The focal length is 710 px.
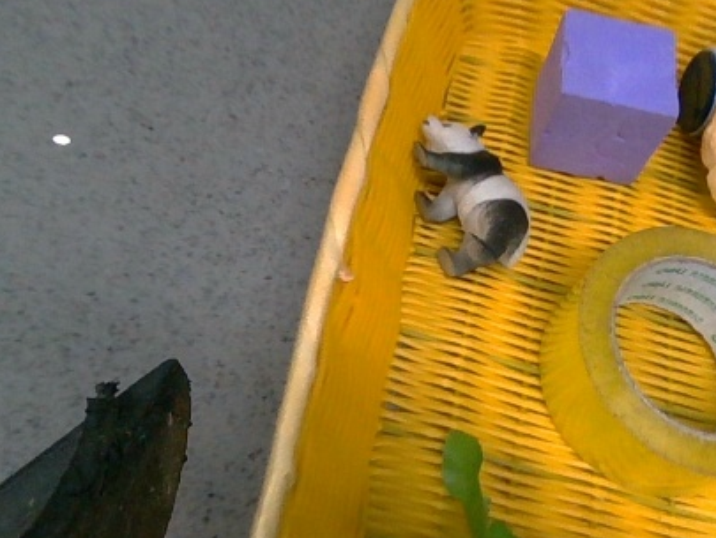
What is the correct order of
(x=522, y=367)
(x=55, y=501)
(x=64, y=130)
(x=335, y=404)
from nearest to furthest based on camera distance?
(x=55, y=501) < (x=335, y=404) < (x=522, y=367) < (x=64, y=130)

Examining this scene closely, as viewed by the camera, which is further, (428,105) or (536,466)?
(428,105)

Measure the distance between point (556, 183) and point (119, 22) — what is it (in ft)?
0.843

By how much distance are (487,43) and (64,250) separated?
258 millimetres

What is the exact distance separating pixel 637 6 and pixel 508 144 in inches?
4.59

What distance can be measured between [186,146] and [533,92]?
0.634 ft

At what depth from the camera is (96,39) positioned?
39.2cm

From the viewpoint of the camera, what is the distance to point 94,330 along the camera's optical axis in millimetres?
317

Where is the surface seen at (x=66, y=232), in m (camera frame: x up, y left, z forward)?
(0.017, 0.135, 0.337)

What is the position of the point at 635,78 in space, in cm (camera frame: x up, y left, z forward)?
(9.1, -13.3, 32.6)

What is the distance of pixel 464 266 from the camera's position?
0.326m

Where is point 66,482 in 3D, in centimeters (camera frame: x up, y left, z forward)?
(-2.2, 3.0, 7.6)

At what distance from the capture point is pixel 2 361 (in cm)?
30.7

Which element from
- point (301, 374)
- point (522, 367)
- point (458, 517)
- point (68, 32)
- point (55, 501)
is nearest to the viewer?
point (55, 501)

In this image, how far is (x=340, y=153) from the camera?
37.3cm

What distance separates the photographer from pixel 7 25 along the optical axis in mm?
392

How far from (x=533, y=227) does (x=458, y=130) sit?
0.064 meters

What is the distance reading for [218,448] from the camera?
299 millimetres

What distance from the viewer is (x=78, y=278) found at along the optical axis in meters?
0.327

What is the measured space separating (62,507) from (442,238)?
0.286m

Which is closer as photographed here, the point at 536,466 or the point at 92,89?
the point at 536,466

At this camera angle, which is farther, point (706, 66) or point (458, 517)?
point (706, 66)

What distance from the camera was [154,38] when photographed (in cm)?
39.7
